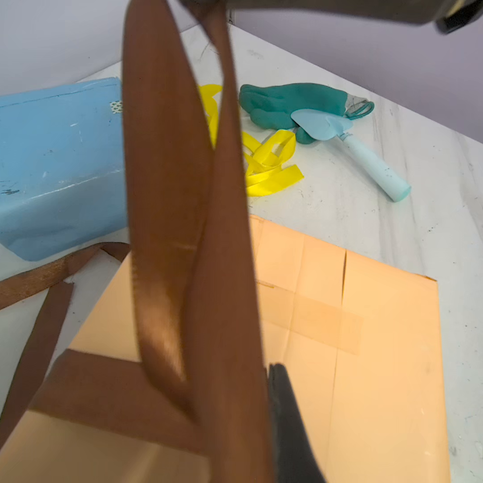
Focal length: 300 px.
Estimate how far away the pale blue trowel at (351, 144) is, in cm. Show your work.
Real size ≈ 18.6 cm
Opposite edges: (306, 109), (410, 190)
Size in the image = √((410 - 306)² + (190 - 109)²) = 132 px
Distance = focal length · real size / size in the image = 300 · 18.6 / 132 = 42.3 cm
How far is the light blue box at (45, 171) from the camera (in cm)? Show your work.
Real size ≈ 15.1 cm
Opposite edges: (42, 89), (50, 255)
Size in the image = √((50 - 42)² + (255 - 89)²) = 166 px
Distance = focal length · real size / size in the image = 300 · 15.1 / 166 = 27.3 cm
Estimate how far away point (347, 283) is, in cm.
16.0
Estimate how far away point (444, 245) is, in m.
0.352
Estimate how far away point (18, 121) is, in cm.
26.7
